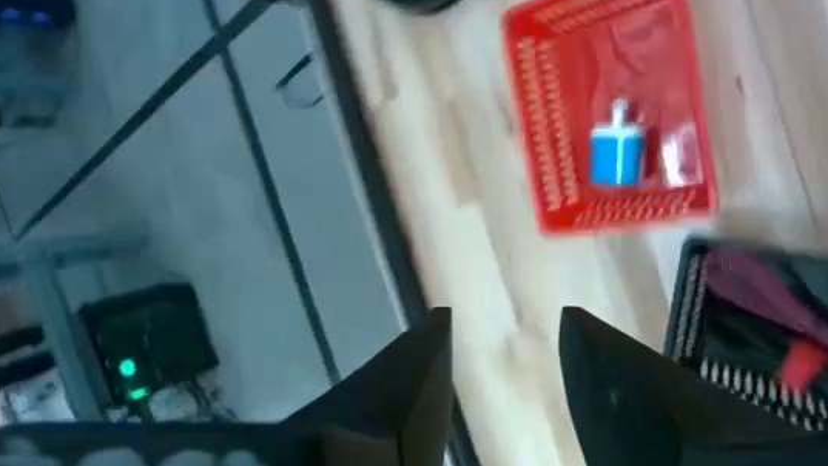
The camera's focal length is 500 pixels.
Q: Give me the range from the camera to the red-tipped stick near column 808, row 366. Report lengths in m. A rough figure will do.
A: 0.29 m
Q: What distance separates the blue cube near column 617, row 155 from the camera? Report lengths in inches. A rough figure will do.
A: 13 in
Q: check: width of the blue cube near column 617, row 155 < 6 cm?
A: Yes
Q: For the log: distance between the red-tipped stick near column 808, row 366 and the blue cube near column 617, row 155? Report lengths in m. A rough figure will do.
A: 0.17 m
